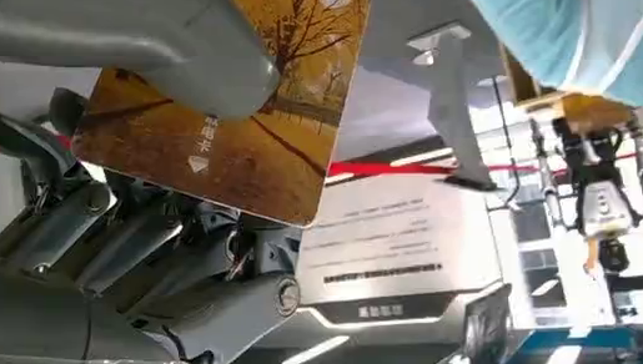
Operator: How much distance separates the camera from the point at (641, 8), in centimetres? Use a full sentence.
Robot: Measured from the camera, the point at (641, 8) is 59.3 cm away.
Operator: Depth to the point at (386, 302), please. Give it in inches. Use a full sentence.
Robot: Relative to the camera, the point at (386, 302) sits at a depth of 260.9 in.
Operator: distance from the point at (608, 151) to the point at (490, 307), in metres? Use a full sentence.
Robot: A straight line from the point at (608, 151) to the point at (490, 307) would be 1.809 m long.
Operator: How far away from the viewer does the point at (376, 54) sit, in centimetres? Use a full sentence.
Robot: The distance between the lens and the point at (376, 54) is 331.2 cm.
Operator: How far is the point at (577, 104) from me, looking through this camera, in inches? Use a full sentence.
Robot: The distance from the camera to the point at (577, 104) is 80.9 in.
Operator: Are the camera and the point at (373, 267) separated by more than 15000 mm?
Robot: No.
